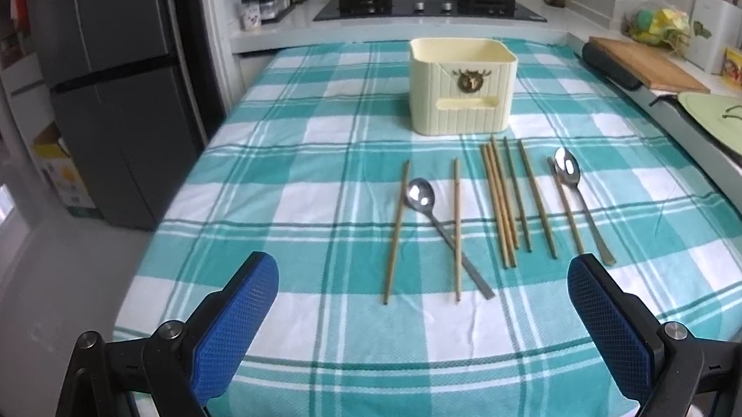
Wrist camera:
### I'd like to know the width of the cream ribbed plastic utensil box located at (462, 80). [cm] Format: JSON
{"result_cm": 15.9}

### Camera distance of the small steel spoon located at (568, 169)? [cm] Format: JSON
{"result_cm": 45.7}

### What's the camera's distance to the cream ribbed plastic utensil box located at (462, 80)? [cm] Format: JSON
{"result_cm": 49.7}

